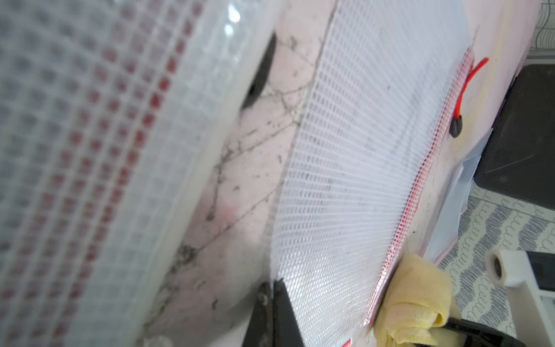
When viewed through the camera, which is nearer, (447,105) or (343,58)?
(343,58)

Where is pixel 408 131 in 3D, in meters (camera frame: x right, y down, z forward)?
(0.080, -0.025, 0.140)

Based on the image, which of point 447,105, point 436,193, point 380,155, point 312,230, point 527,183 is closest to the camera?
point 312,230

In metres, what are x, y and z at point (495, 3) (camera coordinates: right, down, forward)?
(0.184, -0.134, 0.191)

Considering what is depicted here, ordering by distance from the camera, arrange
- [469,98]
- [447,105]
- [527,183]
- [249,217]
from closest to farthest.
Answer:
[249,217] → [447,105] → [469,98] → [527,183]

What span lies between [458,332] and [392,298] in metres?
0.06

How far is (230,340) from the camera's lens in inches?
3.43

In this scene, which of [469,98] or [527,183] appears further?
[527,183]

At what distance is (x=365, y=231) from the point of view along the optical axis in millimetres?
145

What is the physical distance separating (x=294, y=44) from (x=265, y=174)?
0.124 ft

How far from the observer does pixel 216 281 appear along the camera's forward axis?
7.3 cm

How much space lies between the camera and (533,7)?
35.3 cm

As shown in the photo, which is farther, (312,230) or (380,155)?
(380,155)

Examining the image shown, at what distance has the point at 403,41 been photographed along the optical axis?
0.10 m

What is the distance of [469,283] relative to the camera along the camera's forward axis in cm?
53.8

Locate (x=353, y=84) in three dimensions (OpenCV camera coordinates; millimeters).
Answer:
(30, -33, 88)

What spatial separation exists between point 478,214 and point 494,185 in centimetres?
15.5

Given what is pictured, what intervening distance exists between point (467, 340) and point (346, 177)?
0.21 m

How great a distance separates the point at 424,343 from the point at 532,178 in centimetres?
40.6

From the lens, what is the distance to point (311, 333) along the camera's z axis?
0.445 feet

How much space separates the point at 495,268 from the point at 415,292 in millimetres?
93

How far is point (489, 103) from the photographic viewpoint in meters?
0.34

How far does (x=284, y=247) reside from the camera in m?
0.09
